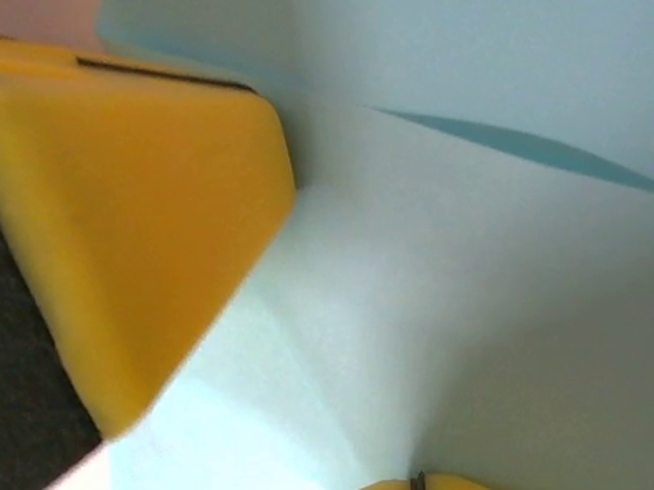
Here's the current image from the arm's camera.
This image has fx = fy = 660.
Point (217,341) and point (63,10): distance in centimeters? Number only.
Answer:
5.5
Less than 3 cm from the camera: is that where point (217,293) is?
Answer:
No.
Quick one: depth of point (396,72) in centimeters? Number only.
Answer:
7.9
How far apart are point (368,20) and point (217,293) in real space, point to point in centimeters? Number only.
Answer:
3.7
the depth at point (577,326) in centimeters? Number only.
Answer:
7.5
how much behind point (176,366) is point (63,10)
Report lengths in centimeters. Number only.
Answer:
3.5
Which is nearer to the camera, would you say: point (368,20) or point (217,341)?
Answer:
point (368,20)
